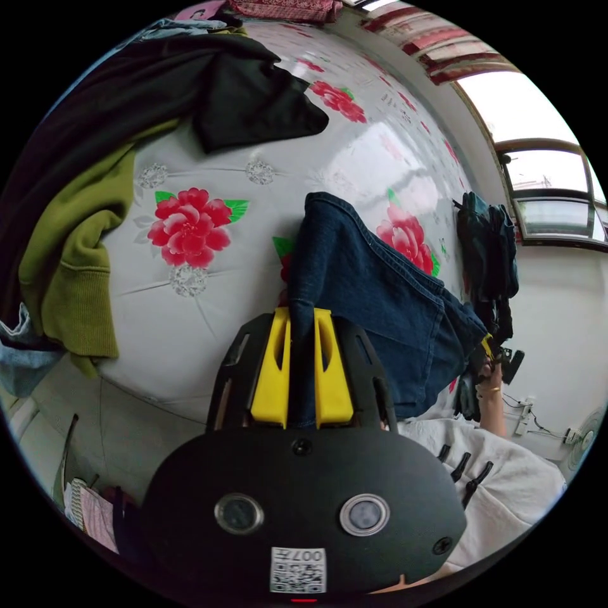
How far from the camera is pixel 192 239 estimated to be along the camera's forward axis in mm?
130

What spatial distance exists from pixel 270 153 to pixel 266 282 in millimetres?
152

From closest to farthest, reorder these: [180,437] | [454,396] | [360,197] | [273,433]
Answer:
[273,433] < [180,437] < [360,197] < [454,396]

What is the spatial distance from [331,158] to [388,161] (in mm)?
165

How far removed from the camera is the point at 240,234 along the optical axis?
14.9cm

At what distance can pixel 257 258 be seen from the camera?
0.519ft

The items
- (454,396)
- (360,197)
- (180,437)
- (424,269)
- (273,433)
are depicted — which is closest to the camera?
(273,433)

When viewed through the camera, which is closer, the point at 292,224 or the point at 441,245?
the point at 292,224

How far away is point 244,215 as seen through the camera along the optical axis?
15.0 cm

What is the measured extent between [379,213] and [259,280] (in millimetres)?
206

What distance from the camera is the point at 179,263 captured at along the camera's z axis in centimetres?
12.6

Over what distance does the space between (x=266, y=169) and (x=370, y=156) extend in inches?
8.15

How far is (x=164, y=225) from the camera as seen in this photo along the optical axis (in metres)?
0.116

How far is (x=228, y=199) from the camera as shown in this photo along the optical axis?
141 millimetres

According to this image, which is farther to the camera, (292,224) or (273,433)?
(292,224)

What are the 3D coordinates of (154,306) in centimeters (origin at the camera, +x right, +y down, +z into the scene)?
(-12.5, -0.1, 11.7)

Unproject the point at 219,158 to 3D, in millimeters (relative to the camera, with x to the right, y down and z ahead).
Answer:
(-88, -155, 131)

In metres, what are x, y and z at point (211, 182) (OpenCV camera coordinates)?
(-0.090, -0.122, 0.132)

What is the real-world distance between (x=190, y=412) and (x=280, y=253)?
7.12 inches

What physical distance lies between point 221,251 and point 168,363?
10.9 cm

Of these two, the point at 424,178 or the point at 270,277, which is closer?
the point at 270,277

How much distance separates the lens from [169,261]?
0.398ft

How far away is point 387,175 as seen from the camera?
0.249 meters
